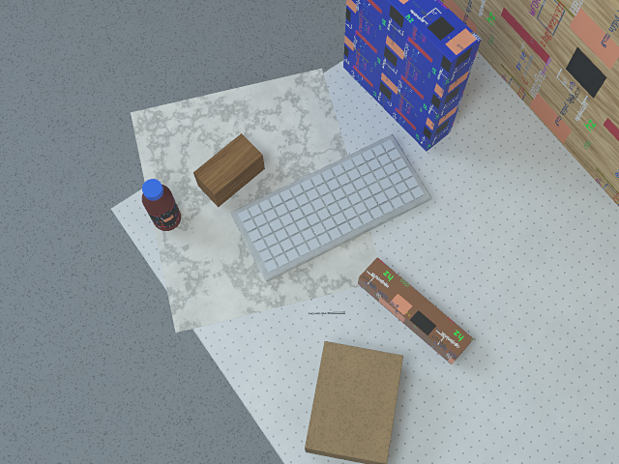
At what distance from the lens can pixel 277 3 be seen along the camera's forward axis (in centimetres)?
231.5

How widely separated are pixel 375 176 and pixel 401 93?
14.1 centimetres

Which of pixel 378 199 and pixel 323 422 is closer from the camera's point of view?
pixel 323 422

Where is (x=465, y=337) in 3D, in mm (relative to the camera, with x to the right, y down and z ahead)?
(233, 158, 1238)

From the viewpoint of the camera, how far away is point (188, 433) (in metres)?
1.93

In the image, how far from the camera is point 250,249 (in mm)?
1317

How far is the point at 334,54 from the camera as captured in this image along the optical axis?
2.26 m

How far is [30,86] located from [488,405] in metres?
1.57

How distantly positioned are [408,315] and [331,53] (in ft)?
3.88

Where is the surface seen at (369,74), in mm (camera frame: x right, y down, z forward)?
(100, -259, 1367)

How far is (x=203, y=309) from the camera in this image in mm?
1299

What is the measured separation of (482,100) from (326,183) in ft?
1.02

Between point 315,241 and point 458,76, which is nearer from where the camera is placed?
point 458,76

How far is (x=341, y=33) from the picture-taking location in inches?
89.77

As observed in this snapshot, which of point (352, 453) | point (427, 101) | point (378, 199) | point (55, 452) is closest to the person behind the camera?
point (352, 453)

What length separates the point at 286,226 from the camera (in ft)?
4.36

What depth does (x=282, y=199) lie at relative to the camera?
1.34 m
